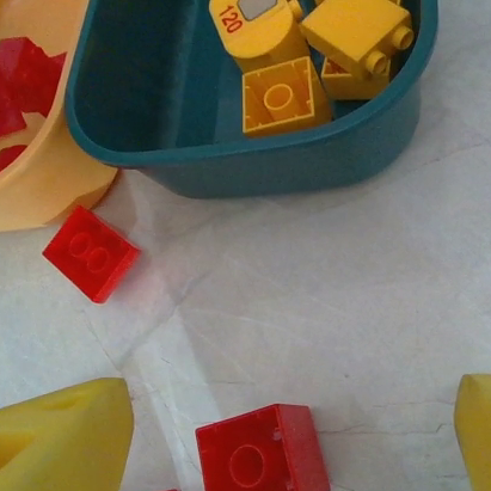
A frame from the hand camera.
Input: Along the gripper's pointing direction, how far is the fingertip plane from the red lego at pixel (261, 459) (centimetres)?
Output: 3.9
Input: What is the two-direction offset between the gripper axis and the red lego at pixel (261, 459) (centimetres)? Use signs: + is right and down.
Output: [-1.0, 6.9]
